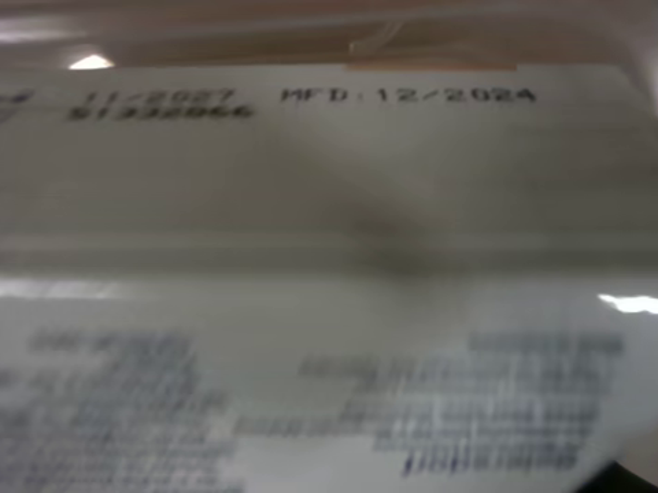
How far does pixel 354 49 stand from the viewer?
14.4cm

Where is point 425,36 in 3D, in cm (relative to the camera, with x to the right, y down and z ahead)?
(3.1, -6.8, 14.2)

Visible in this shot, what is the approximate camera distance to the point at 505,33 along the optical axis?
0.142 metres

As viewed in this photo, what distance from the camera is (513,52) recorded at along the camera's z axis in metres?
0.144

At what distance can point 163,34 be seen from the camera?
0.146m

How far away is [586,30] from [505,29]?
0.086ft

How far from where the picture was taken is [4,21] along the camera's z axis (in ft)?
0.482

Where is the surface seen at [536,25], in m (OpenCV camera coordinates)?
(0.067, -0.072, 0.141)

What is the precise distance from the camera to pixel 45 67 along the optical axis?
15.0cm

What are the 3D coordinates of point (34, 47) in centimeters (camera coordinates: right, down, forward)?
(-9.8, -6.6, 14.8)

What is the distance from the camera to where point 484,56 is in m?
0.144

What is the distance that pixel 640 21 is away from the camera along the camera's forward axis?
14.0cm

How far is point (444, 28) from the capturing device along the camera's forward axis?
14.1cm
